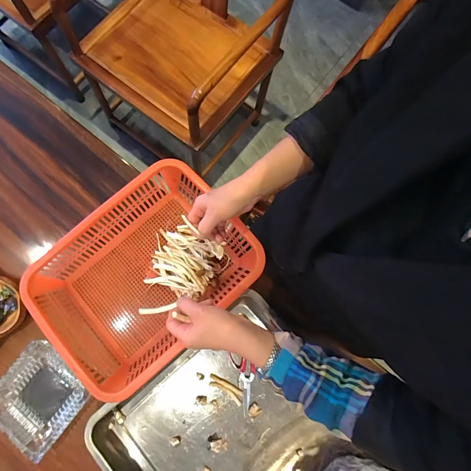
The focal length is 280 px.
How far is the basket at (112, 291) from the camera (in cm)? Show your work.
Edges: (74, 374), (243, 222)
Physical span: about 43.1 cm
Span in pixels = sqrt((243 - 74)^2 + (374 - 222)^2) = 227 px
Depth = focal length * physical span / span in pixels = 280 * 43.1 / 227 = 53.2 cm
